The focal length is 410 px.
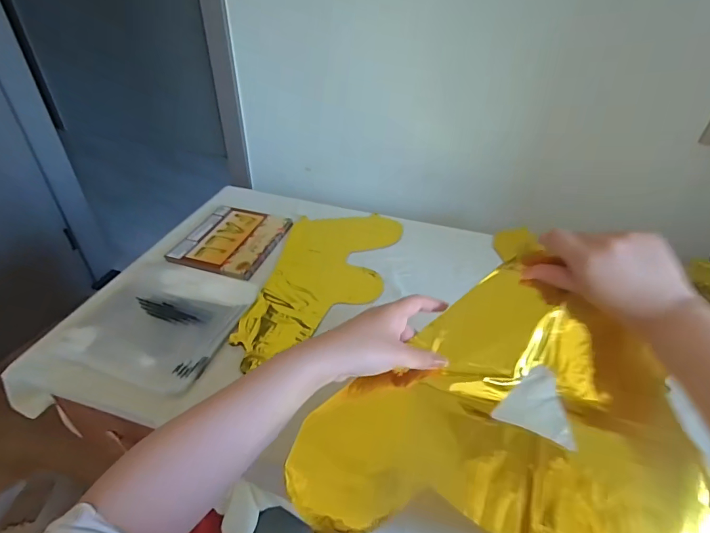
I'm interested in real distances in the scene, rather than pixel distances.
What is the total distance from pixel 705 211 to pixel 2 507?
1618 millimetres

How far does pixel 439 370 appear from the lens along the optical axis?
414 millimetres

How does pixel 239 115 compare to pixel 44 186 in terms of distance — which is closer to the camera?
pixel 239 115

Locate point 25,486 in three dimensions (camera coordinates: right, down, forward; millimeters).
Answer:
(-774, 515, 969)

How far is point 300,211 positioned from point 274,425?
57.9cm

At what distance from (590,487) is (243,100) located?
1.02m

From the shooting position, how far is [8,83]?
1308 mm

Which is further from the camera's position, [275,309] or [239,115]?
[239,115]

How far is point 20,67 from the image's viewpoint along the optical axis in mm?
1338

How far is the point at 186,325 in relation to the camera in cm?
61.0

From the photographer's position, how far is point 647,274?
14.30 inches

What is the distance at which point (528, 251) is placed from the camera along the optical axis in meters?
0.43

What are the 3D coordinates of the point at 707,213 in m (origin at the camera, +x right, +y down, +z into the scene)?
(0.678, -0.101, 0.793)

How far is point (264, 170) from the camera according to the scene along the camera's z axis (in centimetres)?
114.1

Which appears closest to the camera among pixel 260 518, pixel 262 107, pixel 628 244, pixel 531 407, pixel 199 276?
pixel 628 244

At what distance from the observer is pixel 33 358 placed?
0.56 m

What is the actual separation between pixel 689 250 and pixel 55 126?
1.97 meters

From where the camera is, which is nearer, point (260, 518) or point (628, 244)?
point (628, 244)

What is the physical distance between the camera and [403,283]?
724mm

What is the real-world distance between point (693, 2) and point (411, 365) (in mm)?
1083

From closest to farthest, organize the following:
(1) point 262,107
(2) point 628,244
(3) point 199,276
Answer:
(2) point 628,244, (3) point 199,276, (1) point 262,107

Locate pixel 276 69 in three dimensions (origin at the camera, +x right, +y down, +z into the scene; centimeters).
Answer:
(-18.8, -47.2, 99.1)

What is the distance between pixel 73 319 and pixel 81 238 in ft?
4.46
